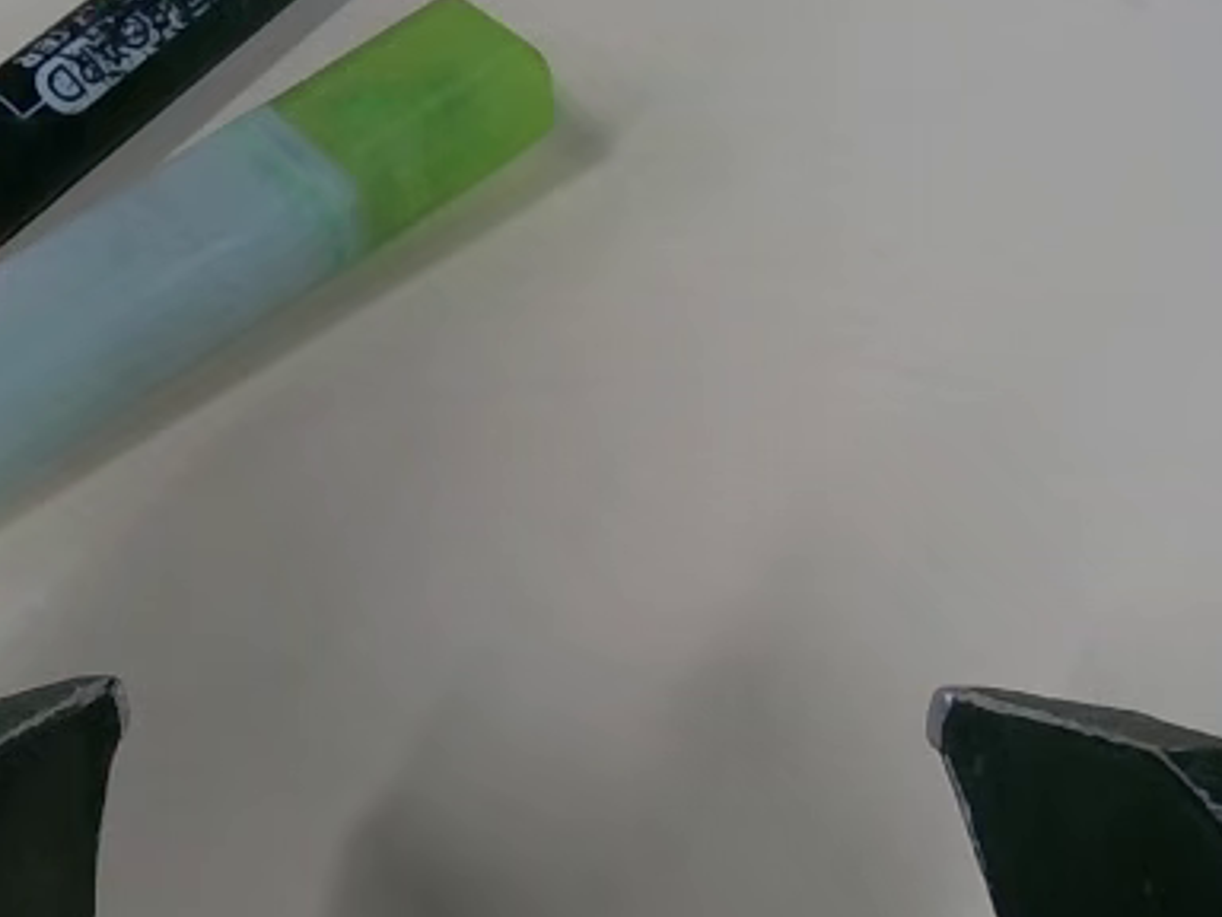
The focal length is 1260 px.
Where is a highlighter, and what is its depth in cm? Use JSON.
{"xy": [30, 361], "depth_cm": 15.9}
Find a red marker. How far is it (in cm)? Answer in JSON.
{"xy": [17, 138], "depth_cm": 17.5}
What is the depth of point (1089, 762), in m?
0.083
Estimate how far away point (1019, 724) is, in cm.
9.2
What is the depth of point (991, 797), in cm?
9.6
